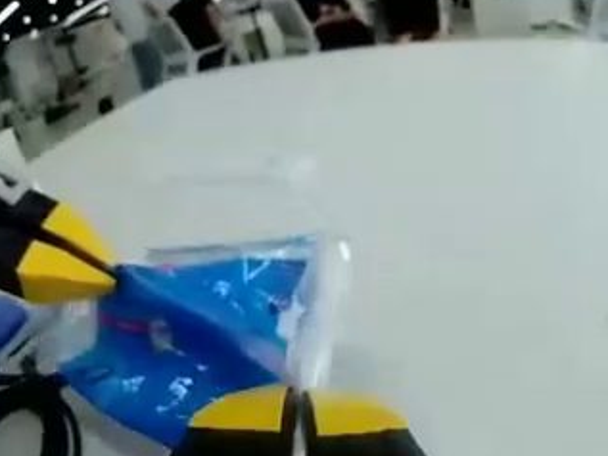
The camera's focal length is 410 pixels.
Of the spot at (33,123) and the spot at (461,265), the one sitting further away is the spot at (33,123).
The spot at (468,278) and the spot at (62,355) are 10.0 in apart.
The camera is separated from the spot at (62,355) by 8.7 in.
The spot at (522,177) and the spot at (490,257) are 4.0 in apart.
The depth of the spot at (490,257) is 8.7 in.
